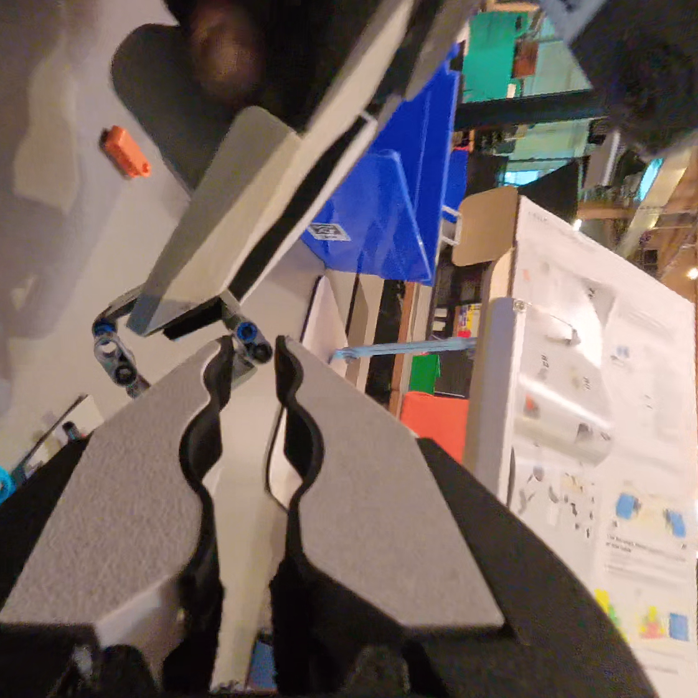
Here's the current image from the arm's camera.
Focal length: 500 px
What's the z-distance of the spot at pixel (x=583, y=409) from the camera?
20in
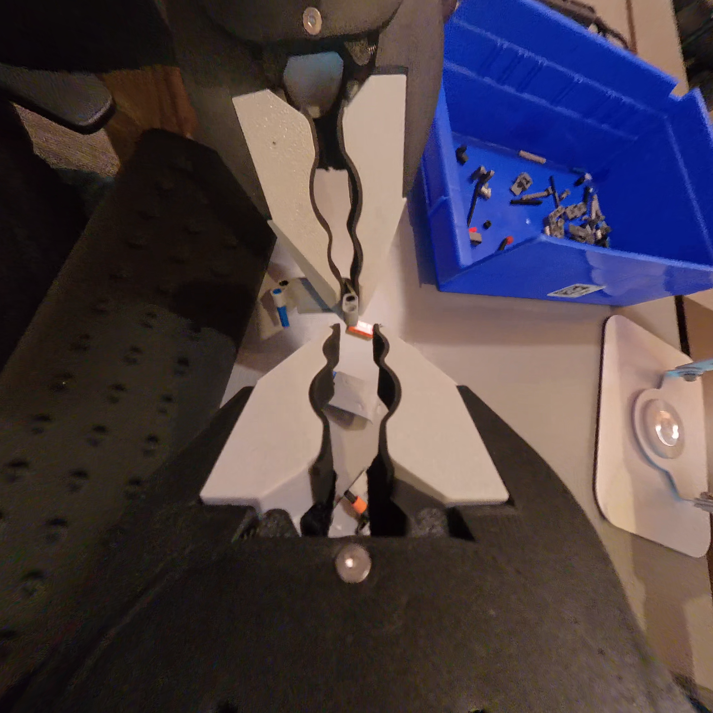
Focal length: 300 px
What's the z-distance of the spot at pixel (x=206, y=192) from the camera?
8in
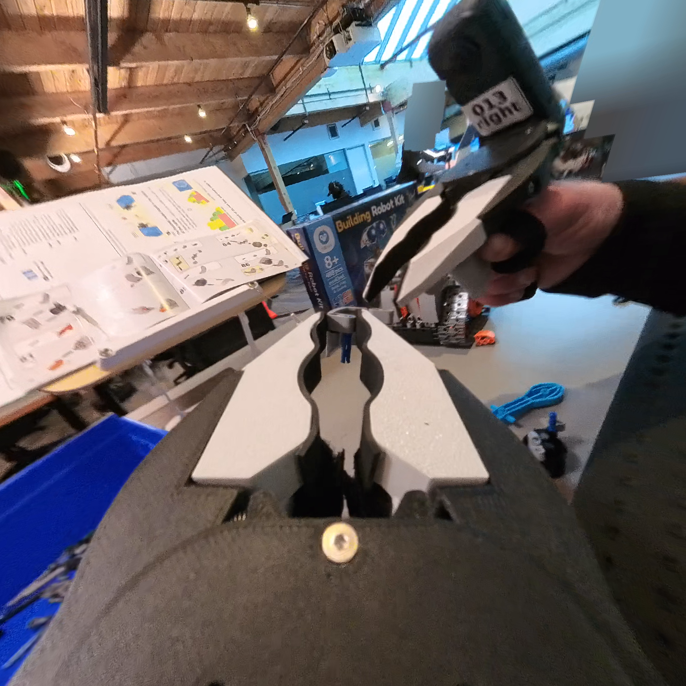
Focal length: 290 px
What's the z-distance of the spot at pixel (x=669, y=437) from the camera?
8in
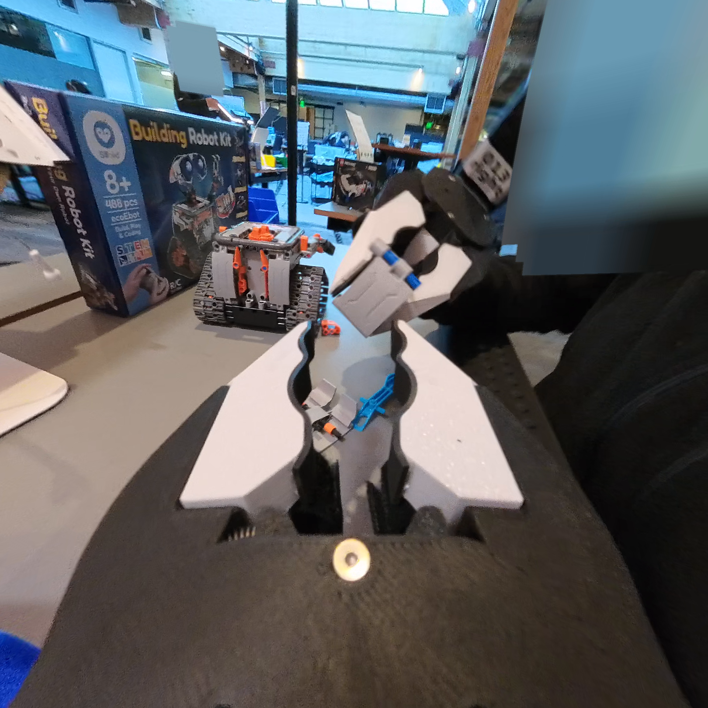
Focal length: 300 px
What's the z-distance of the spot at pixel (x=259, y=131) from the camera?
116in
